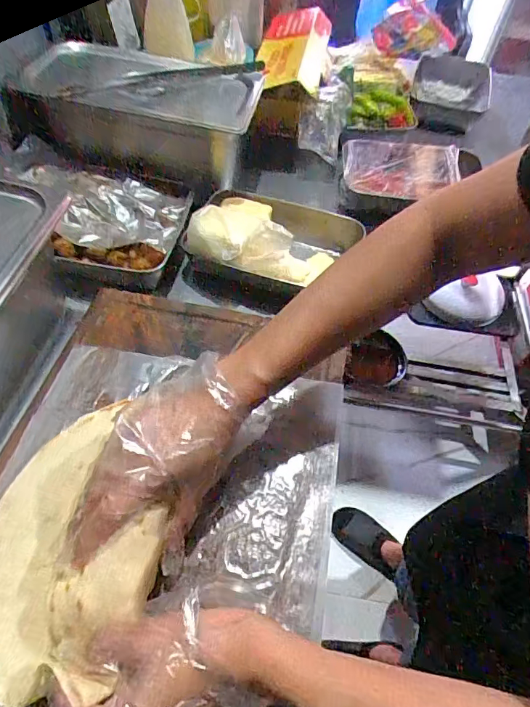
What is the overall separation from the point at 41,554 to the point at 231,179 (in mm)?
532

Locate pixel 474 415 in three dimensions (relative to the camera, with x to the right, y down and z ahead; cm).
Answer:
(58.4, 17.3, 120.7)

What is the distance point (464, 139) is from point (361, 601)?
42.65 inches

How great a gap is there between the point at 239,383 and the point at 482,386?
1.138 meters

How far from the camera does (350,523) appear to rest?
3.902 feet

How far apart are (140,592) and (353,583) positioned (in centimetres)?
97.3

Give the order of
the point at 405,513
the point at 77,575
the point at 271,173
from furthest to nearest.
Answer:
the point at 405,513, the point at 271,173, the point at 77,575

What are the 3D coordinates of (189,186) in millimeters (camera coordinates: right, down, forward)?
(-117, -257, 666)

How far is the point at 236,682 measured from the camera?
24.9 centimetres

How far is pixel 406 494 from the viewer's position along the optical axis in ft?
4.147

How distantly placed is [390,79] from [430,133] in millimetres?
132

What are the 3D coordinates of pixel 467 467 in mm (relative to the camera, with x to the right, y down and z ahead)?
(617, 345, 1317)

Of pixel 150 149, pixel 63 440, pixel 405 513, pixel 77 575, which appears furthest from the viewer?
pixel 405 513

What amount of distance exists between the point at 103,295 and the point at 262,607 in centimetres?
37.7

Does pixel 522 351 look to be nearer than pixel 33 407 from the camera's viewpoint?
No

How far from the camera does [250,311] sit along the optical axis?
580 millimetres

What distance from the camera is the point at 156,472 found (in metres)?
0.315

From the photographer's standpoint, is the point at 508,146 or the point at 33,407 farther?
the point at 508,146

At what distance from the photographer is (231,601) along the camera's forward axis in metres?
0.334

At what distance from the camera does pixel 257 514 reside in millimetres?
380

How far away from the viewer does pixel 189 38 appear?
73.4 centimetres

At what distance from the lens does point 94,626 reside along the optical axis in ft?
0.926

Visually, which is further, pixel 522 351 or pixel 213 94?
pixel 522 351
